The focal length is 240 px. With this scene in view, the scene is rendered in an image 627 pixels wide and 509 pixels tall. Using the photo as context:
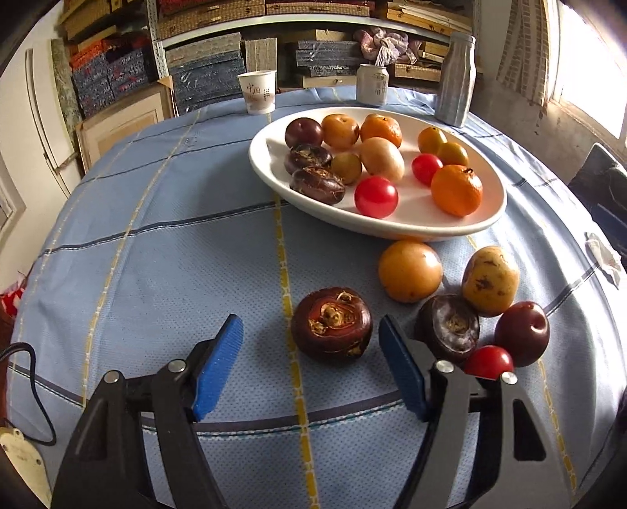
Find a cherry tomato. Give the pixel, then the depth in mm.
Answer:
[487, 361], 87 mm

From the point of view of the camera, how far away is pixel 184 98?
929 millimetres

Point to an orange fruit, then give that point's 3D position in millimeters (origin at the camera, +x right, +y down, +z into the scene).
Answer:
(410, 271), at (54, 7, 122)

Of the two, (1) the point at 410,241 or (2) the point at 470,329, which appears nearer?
(2) the point at 470,329

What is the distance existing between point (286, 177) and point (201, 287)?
11.8cm

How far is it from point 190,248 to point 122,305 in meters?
0.073

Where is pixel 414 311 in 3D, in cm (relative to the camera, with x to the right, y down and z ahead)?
(6.4, 3.2, 13.4)

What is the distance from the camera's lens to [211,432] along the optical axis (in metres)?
0.092

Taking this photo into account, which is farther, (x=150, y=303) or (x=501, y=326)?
(x=150, y=303)

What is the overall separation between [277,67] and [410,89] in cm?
75.4

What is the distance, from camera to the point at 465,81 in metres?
0.291

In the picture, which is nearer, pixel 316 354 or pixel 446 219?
pixel 316 354

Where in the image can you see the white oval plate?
[411,223]

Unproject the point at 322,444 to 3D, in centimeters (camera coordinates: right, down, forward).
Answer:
(0.6, 8.9, 9.0)

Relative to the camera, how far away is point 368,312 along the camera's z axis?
111mm

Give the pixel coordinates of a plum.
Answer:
(522, 333)

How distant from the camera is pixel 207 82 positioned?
0.905 metres

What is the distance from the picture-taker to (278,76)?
1.039m

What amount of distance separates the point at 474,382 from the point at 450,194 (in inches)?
5.68

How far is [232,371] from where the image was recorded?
115mm

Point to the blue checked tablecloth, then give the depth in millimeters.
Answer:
(156, 243), 178 millimeters

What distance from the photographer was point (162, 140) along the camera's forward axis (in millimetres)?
348

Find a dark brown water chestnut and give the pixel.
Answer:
(332, 326)
